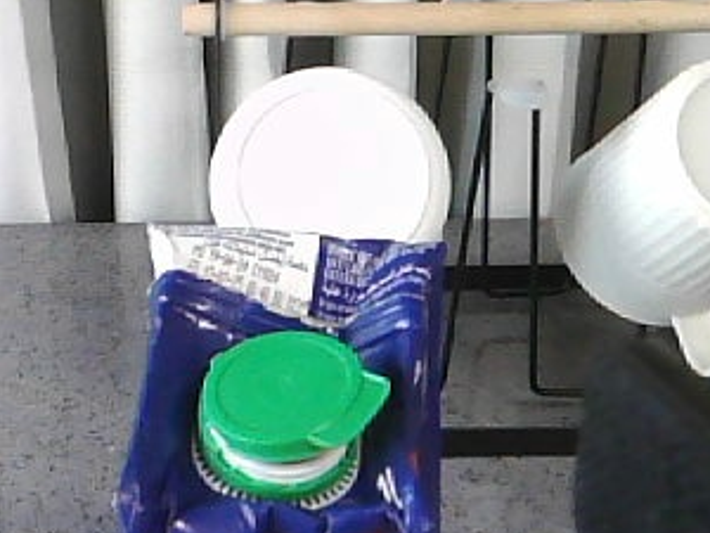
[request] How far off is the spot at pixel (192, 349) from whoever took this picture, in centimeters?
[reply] ~22.7 cm
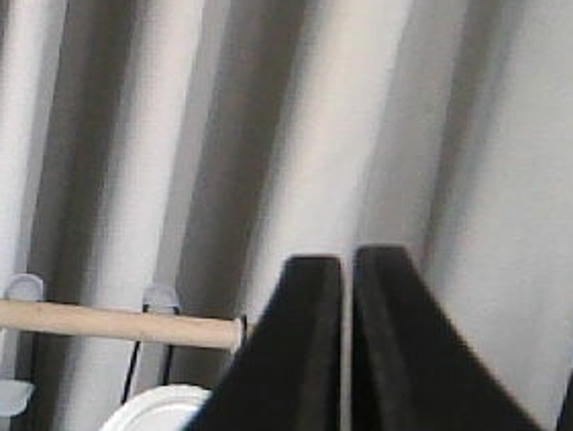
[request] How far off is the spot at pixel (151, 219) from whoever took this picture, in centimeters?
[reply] ~62.2 cm
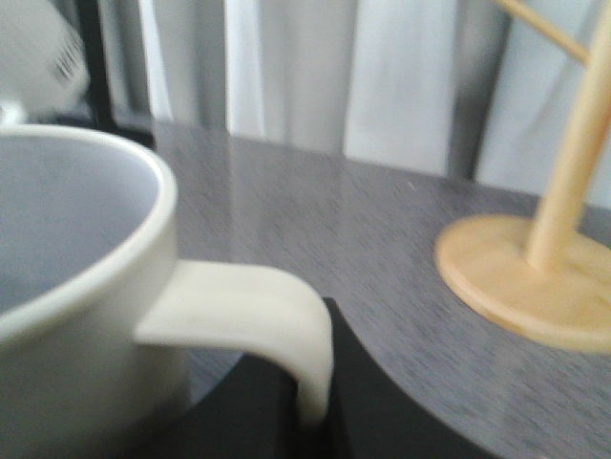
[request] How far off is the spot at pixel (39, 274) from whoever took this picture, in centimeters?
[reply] ~11.0 cm
